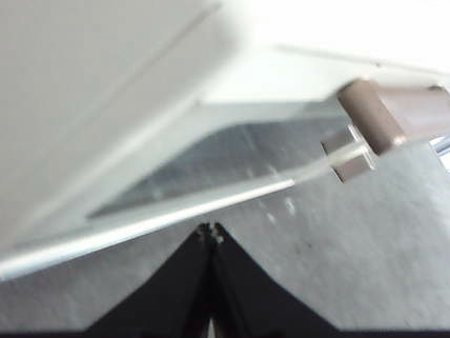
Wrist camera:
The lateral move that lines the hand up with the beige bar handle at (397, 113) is 7 cm right.
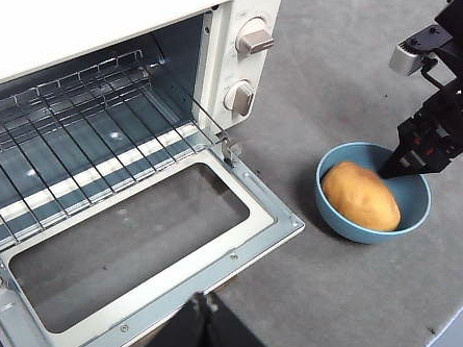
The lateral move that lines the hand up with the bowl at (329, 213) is 13 cm right.
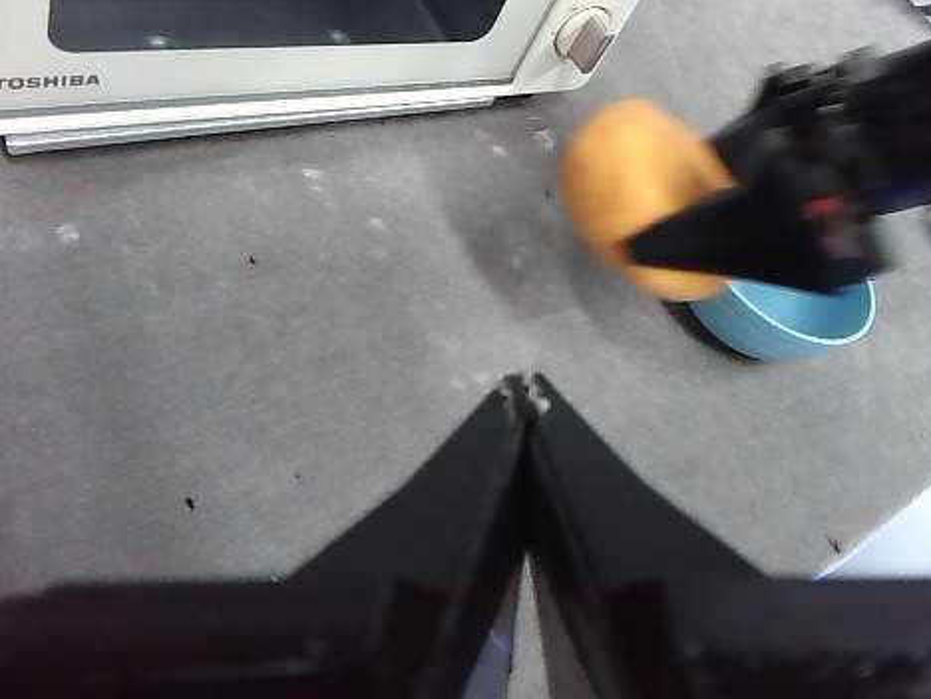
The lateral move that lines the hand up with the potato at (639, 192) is 5 cm right.
